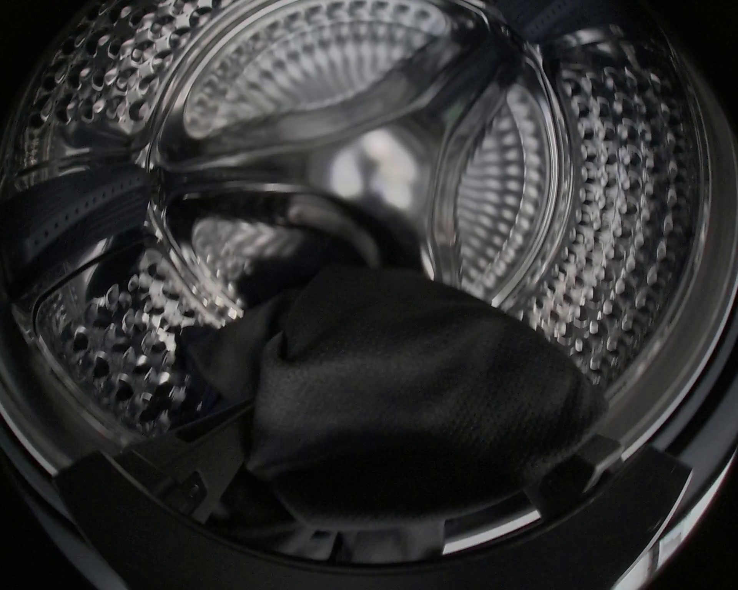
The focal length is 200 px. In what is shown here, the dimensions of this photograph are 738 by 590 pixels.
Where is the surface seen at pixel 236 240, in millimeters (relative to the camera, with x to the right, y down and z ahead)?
(-138, -56, 181)

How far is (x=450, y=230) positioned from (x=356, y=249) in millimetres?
91

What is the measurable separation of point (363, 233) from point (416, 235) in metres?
0.05

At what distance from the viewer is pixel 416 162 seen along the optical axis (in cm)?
14.0

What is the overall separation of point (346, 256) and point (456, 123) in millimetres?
152

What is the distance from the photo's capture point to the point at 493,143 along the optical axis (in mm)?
139

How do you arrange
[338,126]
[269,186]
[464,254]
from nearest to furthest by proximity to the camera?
1. [338,126]
2. [269,186]
3. [464,254]

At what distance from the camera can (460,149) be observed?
13.7 centimetres

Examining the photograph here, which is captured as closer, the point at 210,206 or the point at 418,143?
the point at 418,143

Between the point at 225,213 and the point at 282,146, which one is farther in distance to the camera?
the point at 225,213

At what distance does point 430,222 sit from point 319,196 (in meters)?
0.10

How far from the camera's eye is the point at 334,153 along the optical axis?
0.446 ft

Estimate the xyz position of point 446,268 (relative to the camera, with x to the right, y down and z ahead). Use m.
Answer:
(0.081, -0.027, 0.202)

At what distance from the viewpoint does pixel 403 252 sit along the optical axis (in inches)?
7.40

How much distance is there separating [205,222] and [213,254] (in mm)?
36

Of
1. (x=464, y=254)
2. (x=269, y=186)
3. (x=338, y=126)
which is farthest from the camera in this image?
(x=464, y=254)

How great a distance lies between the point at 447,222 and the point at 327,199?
11.0cm

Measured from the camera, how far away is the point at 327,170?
145 mm

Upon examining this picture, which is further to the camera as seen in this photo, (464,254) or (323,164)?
(464,254)

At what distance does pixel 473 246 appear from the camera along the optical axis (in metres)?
0.20

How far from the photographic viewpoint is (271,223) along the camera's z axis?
17.2 cm

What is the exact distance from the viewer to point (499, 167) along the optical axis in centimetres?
15.1

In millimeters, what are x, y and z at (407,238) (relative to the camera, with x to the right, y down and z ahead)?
(36, -52, 179)
